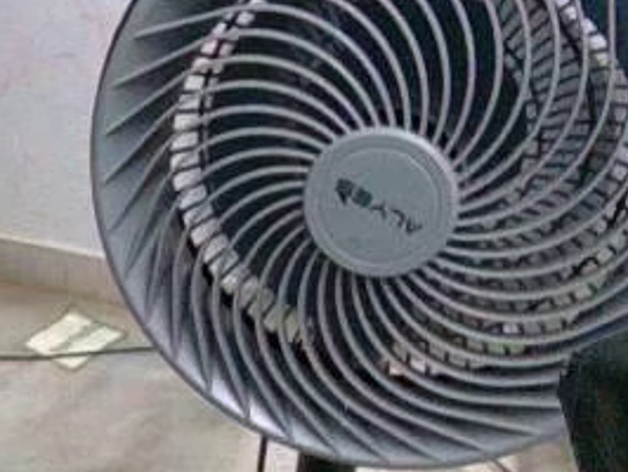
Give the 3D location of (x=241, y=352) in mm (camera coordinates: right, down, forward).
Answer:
(-32, 52, 422)

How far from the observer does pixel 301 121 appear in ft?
1.26

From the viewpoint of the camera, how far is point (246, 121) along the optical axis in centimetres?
38.9

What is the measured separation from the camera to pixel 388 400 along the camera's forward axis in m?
0.42

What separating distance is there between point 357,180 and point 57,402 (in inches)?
36.81

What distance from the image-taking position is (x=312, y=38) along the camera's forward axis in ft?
1.23

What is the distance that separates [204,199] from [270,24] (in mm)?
78

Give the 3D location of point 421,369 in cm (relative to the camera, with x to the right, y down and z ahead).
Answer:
(4.4, 5.7, 41.2)

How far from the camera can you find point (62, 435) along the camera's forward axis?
116.4 centimetres

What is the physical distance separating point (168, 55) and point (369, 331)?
140 mm

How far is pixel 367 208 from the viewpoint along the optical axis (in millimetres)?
384

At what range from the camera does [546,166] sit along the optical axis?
1.227ft

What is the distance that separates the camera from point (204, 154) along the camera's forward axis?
0.40 metres

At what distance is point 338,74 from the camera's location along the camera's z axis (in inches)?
14.82

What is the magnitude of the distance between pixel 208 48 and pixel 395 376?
15.7 cm

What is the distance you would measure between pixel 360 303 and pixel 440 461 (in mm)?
76

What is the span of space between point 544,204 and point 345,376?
10.9 centimetres

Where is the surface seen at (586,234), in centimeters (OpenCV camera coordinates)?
(10.1, 0.1, 38.1)
